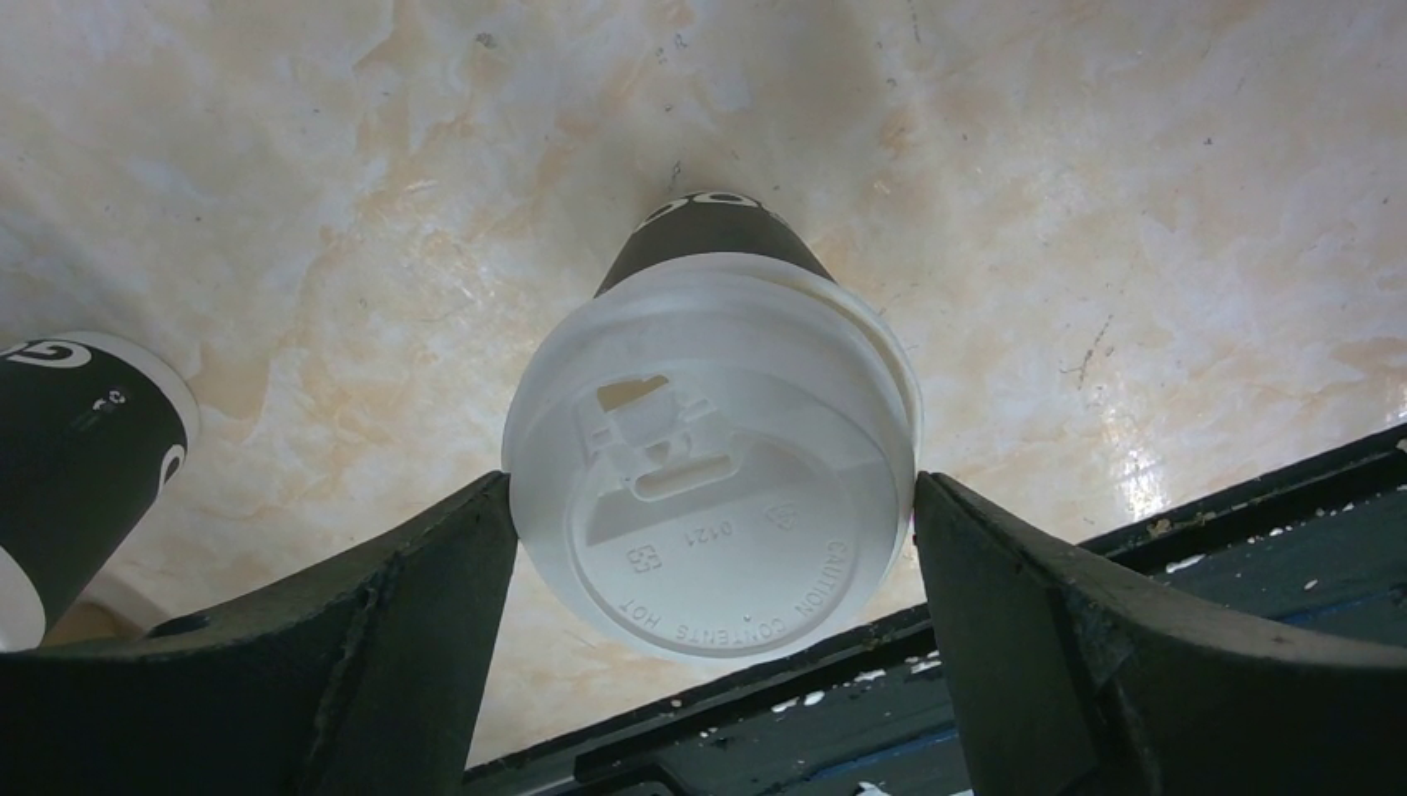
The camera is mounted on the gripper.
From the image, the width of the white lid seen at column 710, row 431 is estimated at 8.0 cm.
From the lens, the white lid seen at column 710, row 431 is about 13.0 cm away.
